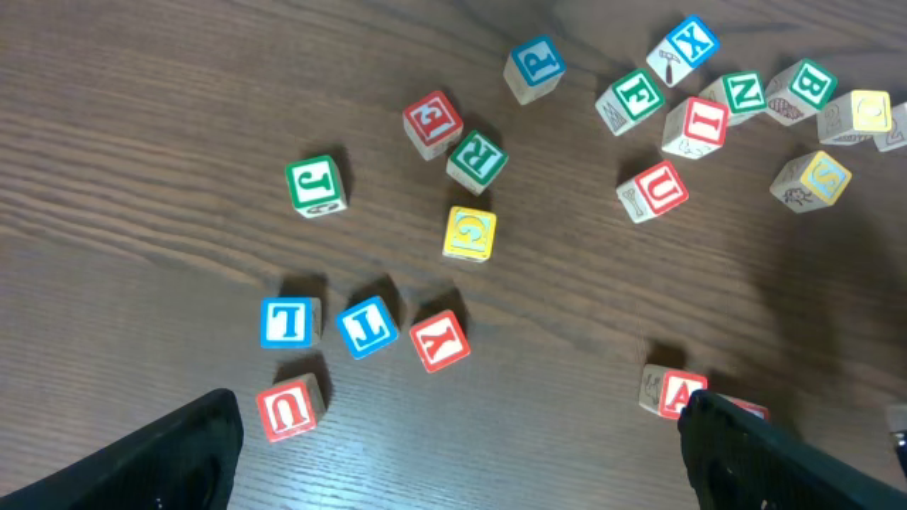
Quick one: tapping the red-lettered block at 440,339 to move it farther from the cube at 811,183. right or left side, as seen in the image? right
If the robot collected items in top-down order as shown in the photo, which of the red-lettered block at 440,339 or the cube at 811,183 would be collected later? the red-lettered block
Taking x as the pixel column, increasing rightward, which object would argmin over x return: the red-lettered block at 440,339 or the cube at 811,183? the red-lettered block
